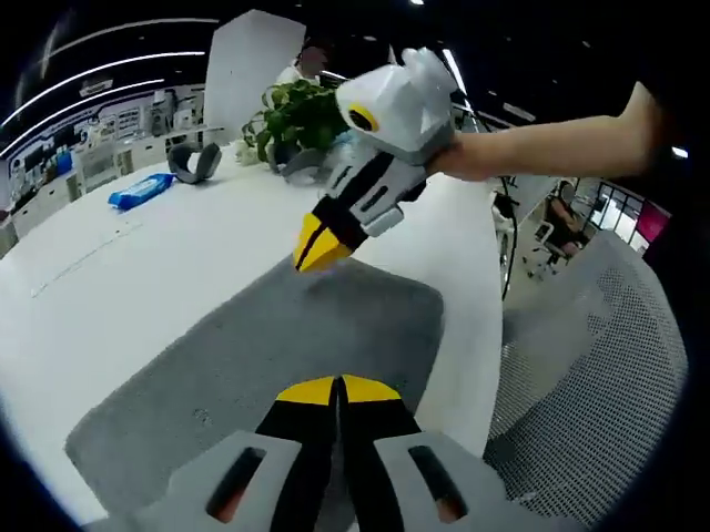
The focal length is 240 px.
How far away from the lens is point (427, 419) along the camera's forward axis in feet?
0.489

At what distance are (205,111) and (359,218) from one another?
401.7 cm

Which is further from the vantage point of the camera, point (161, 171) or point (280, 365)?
point (161, 171)

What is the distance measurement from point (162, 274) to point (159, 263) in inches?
1.10

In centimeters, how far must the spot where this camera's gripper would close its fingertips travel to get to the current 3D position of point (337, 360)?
6.5

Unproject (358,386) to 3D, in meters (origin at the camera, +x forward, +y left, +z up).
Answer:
(0.095, -0.006, -0.052)

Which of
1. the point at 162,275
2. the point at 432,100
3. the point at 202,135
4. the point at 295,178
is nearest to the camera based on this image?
the point at 432,100

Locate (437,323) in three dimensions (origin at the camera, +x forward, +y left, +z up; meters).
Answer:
(0.232, -0.097, -0.057)

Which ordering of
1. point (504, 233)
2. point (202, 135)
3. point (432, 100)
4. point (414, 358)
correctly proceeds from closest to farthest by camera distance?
point (432, 100) < point (414, 358) < point (504, 233) < point (202, 135)

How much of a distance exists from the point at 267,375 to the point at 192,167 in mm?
658

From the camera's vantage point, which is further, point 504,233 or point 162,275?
point 504,233

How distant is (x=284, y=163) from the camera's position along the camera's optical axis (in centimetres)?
58.4

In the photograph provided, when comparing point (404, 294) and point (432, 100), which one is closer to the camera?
point (432, 100)

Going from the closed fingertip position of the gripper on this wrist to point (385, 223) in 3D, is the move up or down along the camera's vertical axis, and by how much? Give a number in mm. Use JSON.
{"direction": "up", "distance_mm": 85}

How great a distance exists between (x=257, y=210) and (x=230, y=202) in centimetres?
7.4

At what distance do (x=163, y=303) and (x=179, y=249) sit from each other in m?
0.104

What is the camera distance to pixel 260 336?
19.1 centimetres

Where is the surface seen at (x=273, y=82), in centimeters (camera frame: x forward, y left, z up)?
(232.1, 98.5, 254.7)

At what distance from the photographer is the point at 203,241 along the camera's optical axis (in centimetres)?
29.0

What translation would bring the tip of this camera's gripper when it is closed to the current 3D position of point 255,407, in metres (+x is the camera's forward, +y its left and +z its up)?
(0.014, 0.062, -0.048)

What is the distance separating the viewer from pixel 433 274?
1.013ft

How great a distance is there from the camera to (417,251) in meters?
0.352

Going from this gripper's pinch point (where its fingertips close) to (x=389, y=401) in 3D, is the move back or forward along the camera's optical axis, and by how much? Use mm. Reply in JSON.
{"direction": "back", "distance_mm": 44}

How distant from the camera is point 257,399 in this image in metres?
0.144

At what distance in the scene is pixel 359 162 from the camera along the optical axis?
0.620 ft

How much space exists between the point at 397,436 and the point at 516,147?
0.244 m

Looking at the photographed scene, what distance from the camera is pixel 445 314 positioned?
24.8 centimetres
